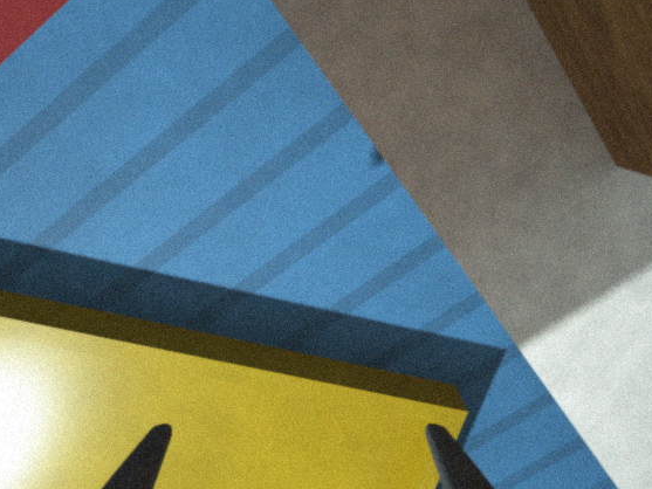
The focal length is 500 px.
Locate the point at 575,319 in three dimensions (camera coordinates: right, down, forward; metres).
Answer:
(0.500, 0.152, 1.024)

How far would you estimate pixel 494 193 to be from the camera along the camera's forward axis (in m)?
0.93

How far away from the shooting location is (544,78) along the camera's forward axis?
2.833 feet

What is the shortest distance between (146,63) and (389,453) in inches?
7.10

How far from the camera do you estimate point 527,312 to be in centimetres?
101.2

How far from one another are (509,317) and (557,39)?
514 millimetres

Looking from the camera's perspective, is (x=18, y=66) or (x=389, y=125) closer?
(x=18, y=66)

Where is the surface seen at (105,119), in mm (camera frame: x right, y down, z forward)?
(-74, -42, 167)

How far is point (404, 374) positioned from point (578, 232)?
0.88 meters

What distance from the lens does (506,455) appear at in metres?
0.23

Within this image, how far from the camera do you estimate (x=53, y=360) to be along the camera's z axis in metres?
0.19

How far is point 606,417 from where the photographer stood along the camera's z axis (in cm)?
111.0

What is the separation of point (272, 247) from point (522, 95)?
2.666 feet

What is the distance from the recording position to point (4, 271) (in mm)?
183

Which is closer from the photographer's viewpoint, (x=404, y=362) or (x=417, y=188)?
(x=404, y=362)

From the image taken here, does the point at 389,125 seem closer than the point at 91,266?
No

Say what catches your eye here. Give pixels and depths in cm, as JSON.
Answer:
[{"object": "tray", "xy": [226, 440], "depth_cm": 21.0}]

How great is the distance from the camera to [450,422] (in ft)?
0.64
